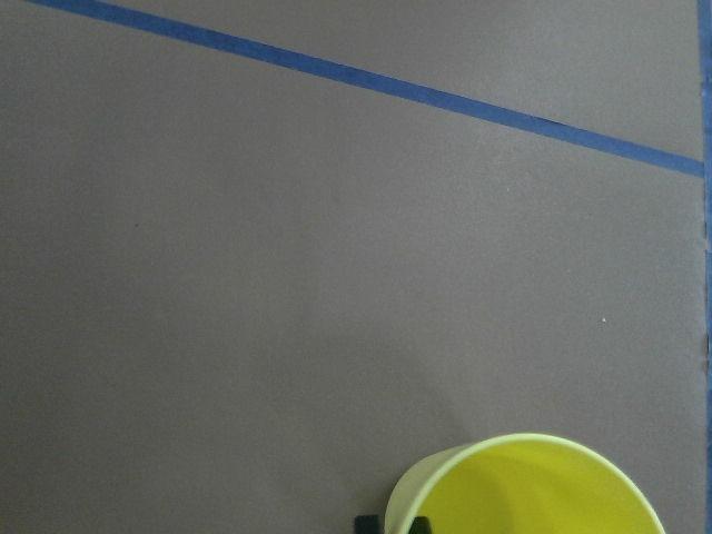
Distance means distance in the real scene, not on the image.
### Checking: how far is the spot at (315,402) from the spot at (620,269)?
About 163 millimeters, straight-line.

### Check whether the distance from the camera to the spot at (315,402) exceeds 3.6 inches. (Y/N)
Y

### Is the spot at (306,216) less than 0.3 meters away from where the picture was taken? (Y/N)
Y

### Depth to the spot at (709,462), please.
Roughly 242 millimeters.

